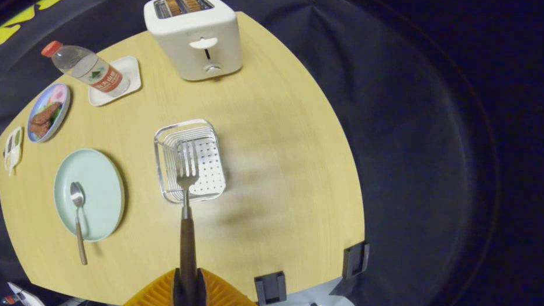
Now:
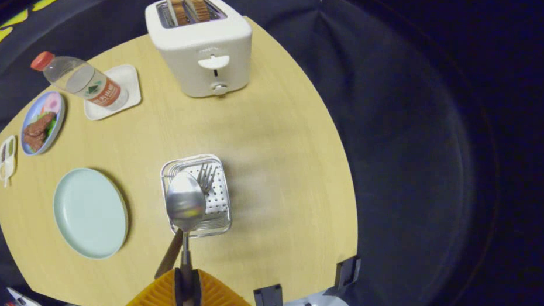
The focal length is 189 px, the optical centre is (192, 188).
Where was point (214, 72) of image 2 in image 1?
[206, 54]
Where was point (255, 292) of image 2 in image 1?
[256, 279]
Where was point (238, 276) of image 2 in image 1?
[238, 261]
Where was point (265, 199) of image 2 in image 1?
[263, 177]
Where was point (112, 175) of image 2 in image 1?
[112, 155]
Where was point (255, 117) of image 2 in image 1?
[250, 98]
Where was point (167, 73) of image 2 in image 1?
[166, 62]
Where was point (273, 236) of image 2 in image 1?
[273, 216]
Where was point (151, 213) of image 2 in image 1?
[148, 193]
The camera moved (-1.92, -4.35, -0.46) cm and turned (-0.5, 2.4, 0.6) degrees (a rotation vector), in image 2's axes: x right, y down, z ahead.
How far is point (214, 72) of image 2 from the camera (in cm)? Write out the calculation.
In image 1: (206, 54)
Lens distortion: too large to triangulate
Estimated depth ~ 19.8 cm
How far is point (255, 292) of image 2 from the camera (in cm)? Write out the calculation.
In image 1: (256, 279)
Lens distortion: too large to triangulate
Estimated depth ~ 28.3 cm
